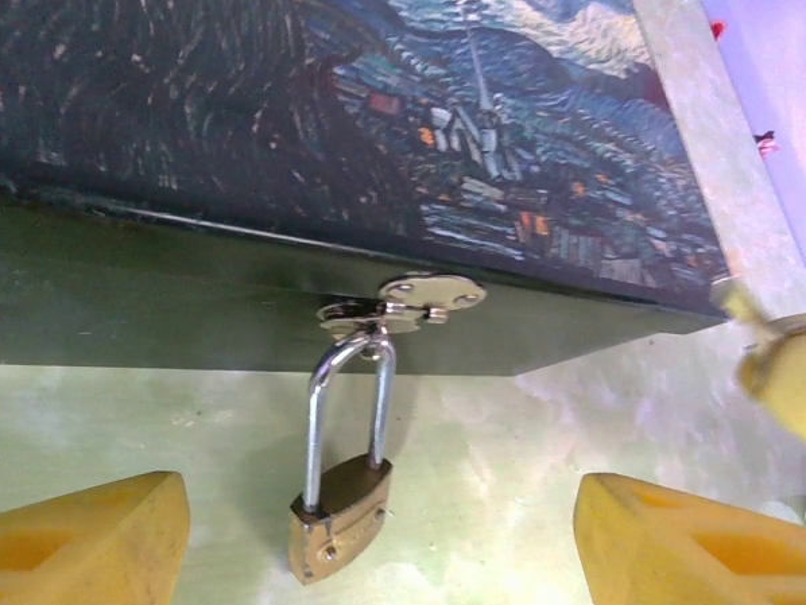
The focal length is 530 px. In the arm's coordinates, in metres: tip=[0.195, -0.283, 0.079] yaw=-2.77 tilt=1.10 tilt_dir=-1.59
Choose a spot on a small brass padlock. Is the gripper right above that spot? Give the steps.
Small brass padlock: at (341, 519)
Spot straight below the gripper: (238, 495)
Error right in the picture ≈ 0.018 m
Error up in the picture ≈ -0.006 m
Picture right, in the arm's axes = (cos(yaw), sin(yaw)) = (cos(-2.77), sin(-2.77)) = (-0.932, -0.363)
Picture up, in the arm's axes = (-sin(yaw), cos(yaw)) = (0.363, -0.932)
Move = error right · picture right + error up · picture up = 0.018 · (-0.932, -0.363) + (-0.006) · (0.363, -0.932) = (-0.019, -0.001) m
Goal = tip + move = (0.195, -0.283) + (-0.019, -0.001) = (0.176, -0.284) m
Length of the move = √((-0.019)² + (-0.001)²) = 0.019 m
Lined up (within 0.02 m)? 0.019 < 0.02, so yes
